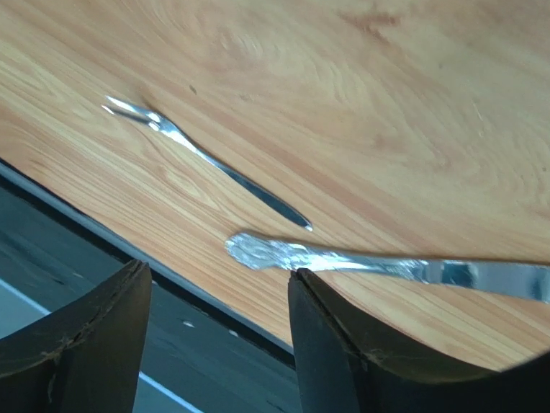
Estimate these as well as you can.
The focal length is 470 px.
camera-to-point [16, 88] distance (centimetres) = 28
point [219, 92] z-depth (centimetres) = 24
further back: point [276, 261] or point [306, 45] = point [276, 261]
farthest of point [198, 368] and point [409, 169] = point [198, 368]
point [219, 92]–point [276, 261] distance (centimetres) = 10
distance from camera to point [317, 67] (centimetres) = 21
